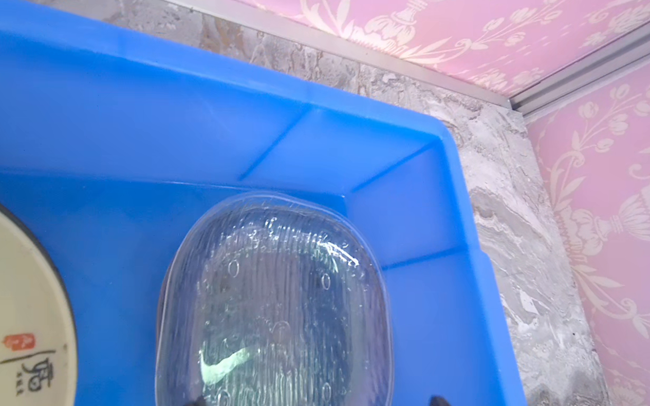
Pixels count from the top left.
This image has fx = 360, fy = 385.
- depth at the spot at <435, 289>: 21.7 cm.
- depth at the spot at <100, 65>: 11.7 cm.
- the plastic bin located at <142, 84> compared to the spot at <647, 397>, nearer: The plastic bin located at <142, 84>.
- the spot at <135, 50> distance from the plastic bin located at <142, 84>: 1.3 cm.
- the spot at <144, 55> camera distance: 12.1 cm.
- nearest pick (the spot at <317, 211>, the spot at <637, 282>): The spot at <317, 211>.
- est. distance the spot at <317, 211> to the spot at <435, 289>: 8.5 cm.
- depth at the spot at <135, 50>: 11.9 cm.
